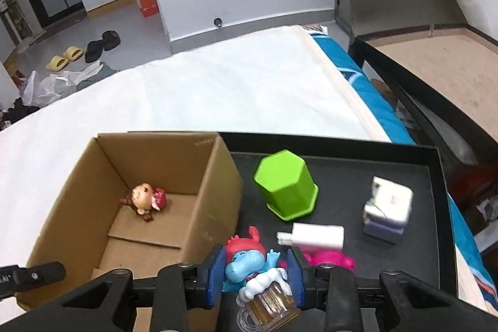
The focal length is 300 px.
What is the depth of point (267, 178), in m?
0.285
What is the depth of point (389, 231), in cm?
26.2
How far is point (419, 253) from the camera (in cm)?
26.6
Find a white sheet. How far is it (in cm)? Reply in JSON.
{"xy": [272, 80], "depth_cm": 44.9}
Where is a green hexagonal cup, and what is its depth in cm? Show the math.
Location: (283, 178)
Endpoints: (271, 155), (302, 216)
Apparent size = sqrt((302 - 271)^2 + (216 - 155)^2) = 68 px
Actual size ≈ 6.8 cm
Depth = focal length * actual size / apparent size = 300 * 6.8 / 68 = 30.0 cm
